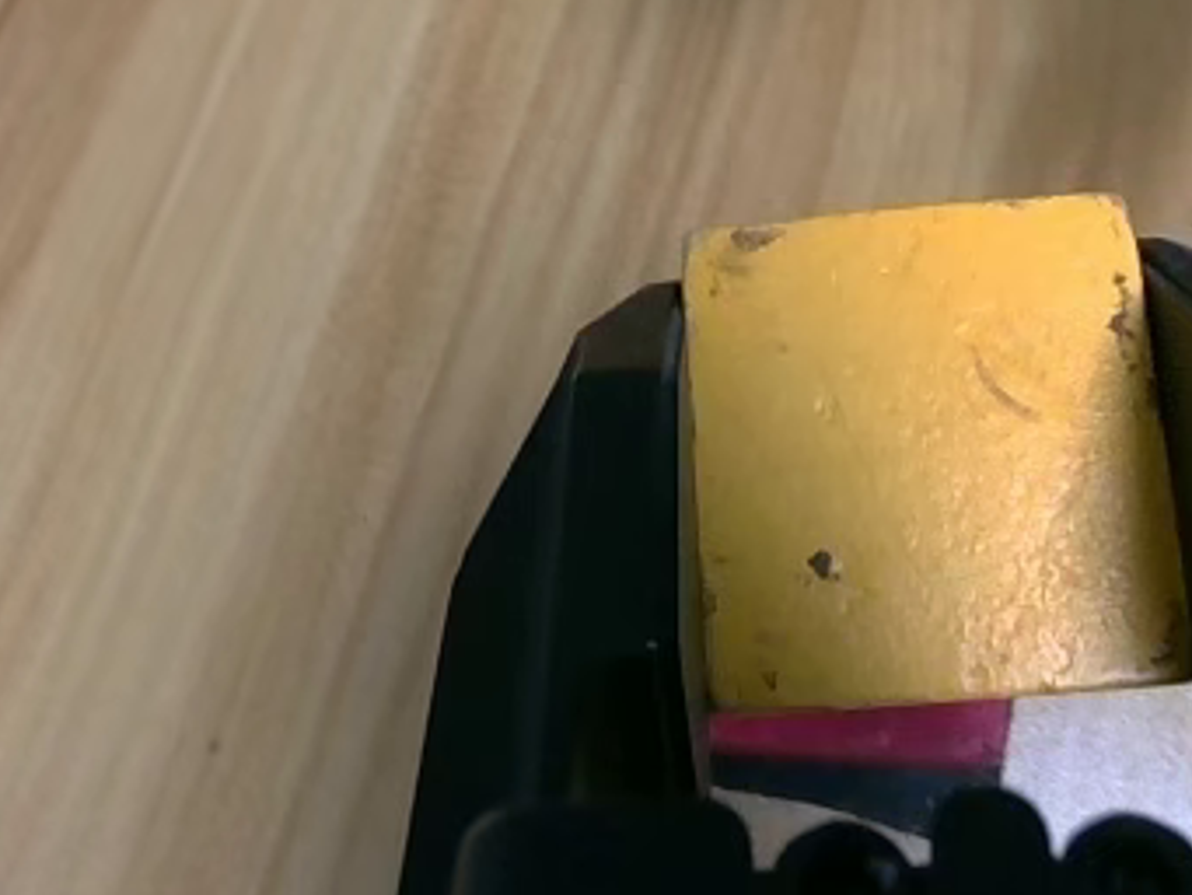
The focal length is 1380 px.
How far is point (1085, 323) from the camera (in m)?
0.12
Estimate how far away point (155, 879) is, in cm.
21.5
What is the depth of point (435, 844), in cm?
7.3
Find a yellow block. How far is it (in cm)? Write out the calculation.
Location: (921, 400)
Edge pixels: (906, 213), (950, 700)
Apparent size = sqrt((950 - 906)**2 + (700 - 213)**2) = 489 px
Real size ~ 4.2 cm
Depth = focal length * real size / apparent size = 1380 * 4.2 / 489 = 11.9 cm
